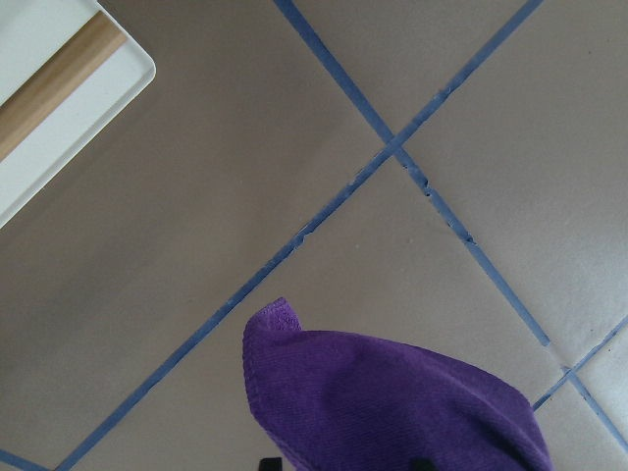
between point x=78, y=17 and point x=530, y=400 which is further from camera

Point x=530, y=400

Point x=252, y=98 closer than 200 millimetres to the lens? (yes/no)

No

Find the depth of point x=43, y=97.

196 millimetres

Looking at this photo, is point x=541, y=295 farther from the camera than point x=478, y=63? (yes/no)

Yes

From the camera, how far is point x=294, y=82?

329 millimetres

